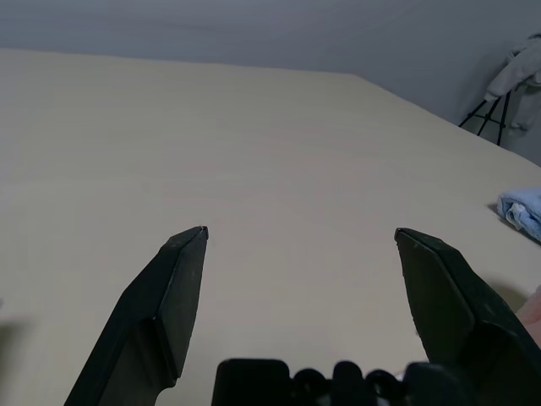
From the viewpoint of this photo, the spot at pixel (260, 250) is 314 millimetres away.
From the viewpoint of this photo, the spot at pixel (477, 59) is 1788 millimetres away.
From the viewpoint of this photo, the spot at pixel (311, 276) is 298 millimetres away.
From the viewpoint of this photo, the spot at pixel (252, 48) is 1192 millimetres away.
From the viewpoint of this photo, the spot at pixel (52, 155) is 390 millimetres away.
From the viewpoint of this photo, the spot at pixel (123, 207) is 332 millimetres away.
